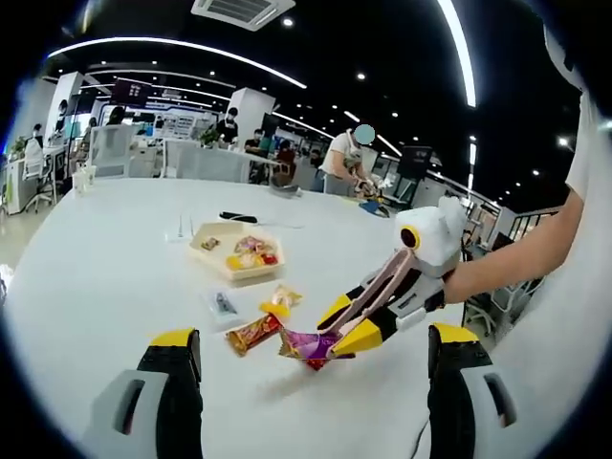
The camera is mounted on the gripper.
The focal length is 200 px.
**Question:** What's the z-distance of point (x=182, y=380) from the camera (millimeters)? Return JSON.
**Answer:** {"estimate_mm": 52}

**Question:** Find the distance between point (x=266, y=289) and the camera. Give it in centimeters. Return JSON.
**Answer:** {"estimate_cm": 36.0}

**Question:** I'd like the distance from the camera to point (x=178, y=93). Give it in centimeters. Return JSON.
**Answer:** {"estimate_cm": 412.8}

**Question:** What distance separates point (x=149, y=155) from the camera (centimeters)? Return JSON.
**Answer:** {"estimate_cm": 173.7}

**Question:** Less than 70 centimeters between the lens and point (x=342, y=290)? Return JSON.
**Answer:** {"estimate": true}

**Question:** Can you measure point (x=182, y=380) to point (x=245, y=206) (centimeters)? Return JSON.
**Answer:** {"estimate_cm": 74.1}

